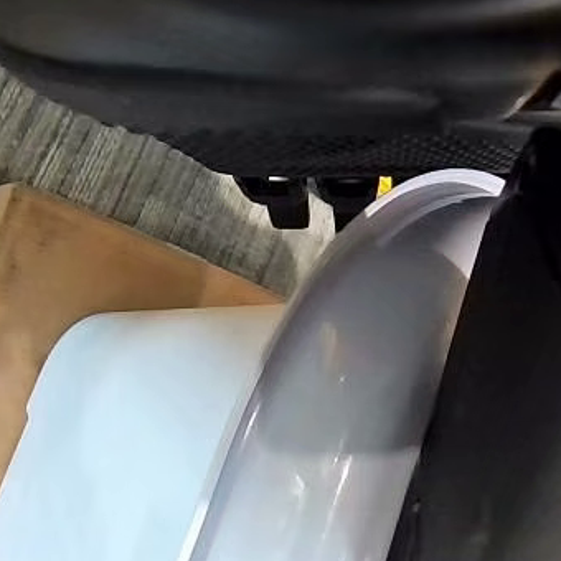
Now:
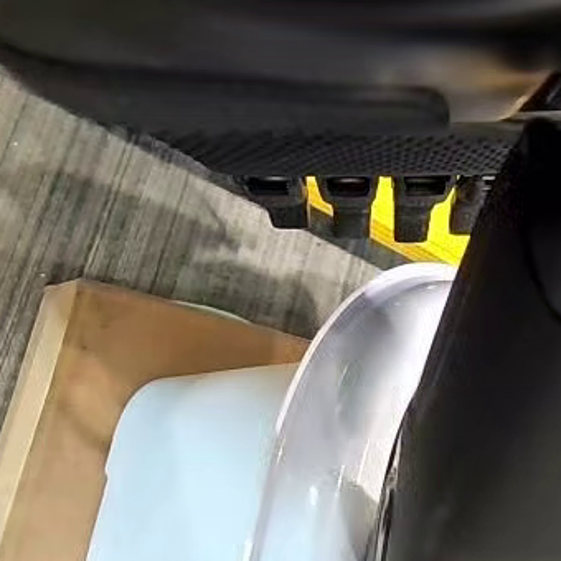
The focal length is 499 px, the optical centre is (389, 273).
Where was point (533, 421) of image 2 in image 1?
on the gripper
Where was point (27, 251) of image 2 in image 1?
out of view
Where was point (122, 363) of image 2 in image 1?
[60, 291]
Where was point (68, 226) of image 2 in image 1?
[20, 127]
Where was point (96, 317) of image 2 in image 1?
[32, 232]
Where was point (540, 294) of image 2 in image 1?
on the gripper
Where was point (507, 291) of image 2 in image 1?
on the gripper
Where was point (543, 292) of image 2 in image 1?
on the gripper
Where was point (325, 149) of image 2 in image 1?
on the gripper
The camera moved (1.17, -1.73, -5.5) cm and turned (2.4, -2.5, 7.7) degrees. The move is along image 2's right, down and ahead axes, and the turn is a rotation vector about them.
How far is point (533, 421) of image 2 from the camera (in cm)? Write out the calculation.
In image 1: it moves with the camera, so can't triangulate
Depth ≈ 6.6 cm
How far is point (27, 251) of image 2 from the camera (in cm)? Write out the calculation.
In image 1: out of view, so can't triangulate
Depth ≈ 47.5 cm
